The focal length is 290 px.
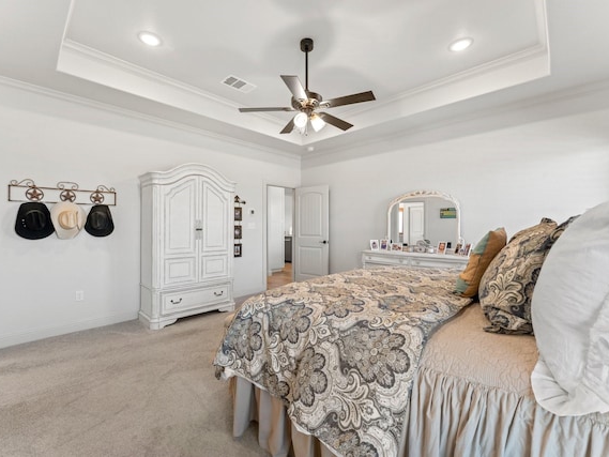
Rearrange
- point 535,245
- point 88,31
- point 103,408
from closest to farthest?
point 535,245 < point 103,408 < point 88,31

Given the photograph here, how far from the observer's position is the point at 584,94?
3157 millimetres

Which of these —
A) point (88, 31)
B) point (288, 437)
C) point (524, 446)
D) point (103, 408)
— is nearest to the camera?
point (524, 446)

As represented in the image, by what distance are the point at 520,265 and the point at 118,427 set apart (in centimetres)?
231

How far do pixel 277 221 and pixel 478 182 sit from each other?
505 centimetres

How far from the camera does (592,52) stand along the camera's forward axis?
2.51m

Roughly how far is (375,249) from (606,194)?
250 cm

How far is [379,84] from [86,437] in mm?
4055

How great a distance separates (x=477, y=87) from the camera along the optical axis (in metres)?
3.29

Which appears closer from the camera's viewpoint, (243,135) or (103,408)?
(103,408)

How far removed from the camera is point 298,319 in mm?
1425

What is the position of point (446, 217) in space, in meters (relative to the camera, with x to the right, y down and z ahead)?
(1.91, -0.14, 4.03)

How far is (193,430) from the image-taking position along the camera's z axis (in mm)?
1709

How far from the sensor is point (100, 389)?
209 centimetres

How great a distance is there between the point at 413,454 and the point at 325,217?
4280 mm

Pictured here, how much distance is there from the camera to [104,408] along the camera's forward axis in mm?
1887

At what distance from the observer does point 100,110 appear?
11.0ft

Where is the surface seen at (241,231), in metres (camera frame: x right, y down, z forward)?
(-1.05, 0.05, 4.80)

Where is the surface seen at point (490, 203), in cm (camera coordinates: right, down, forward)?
(229, -30, 371)

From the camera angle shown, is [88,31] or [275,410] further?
[88,31]

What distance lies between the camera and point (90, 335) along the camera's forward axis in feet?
10.1

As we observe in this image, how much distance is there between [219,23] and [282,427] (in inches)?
117

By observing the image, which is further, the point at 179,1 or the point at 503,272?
the point at 179,1
